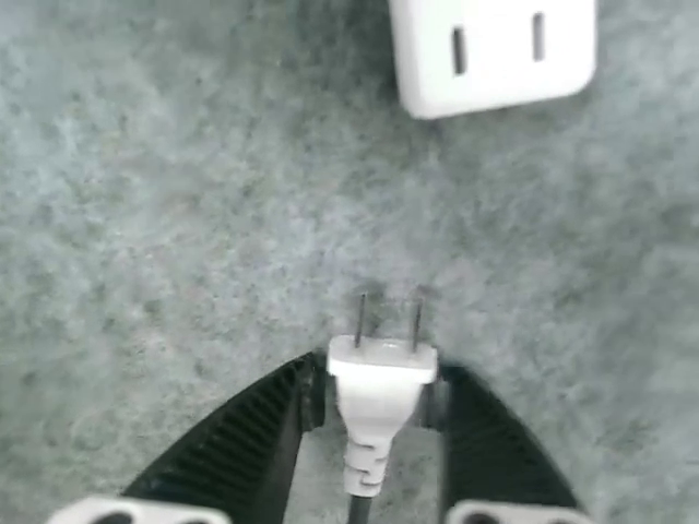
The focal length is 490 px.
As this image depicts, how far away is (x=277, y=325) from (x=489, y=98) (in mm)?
73

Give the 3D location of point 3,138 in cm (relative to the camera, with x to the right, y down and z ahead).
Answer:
(-7.5, -2.6, 10.3)

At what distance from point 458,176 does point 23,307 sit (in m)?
0.109

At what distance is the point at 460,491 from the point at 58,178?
10.2 centimetres

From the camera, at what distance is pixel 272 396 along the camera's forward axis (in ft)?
0.342

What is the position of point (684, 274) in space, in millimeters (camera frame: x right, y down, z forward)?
(71, 3, 108)

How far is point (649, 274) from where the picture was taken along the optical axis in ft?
0.356

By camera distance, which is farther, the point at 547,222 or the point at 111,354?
the point at 111,354

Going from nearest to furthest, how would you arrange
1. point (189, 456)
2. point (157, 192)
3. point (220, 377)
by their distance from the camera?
point (189, 456)
point (157, 192)
point (220, 377)

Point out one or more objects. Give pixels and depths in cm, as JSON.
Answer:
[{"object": "socket", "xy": [494, 55], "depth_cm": 7.3}, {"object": "plug", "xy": [380, 402], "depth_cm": 11.0}]

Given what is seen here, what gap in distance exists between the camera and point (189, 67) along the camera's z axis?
95 millimetres

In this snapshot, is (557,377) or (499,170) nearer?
(499,170)

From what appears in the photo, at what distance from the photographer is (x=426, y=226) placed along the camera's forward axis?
107 mm

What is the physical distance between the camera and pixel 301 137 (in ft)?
0.326

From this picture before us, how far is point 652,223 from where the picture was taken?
0.103 meters

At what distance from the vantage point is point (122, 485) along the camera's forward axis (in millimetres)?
149

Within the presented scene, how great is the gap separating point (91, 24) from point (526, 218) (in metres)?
0.094

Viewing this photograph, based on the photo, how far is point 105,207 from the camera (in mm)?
109
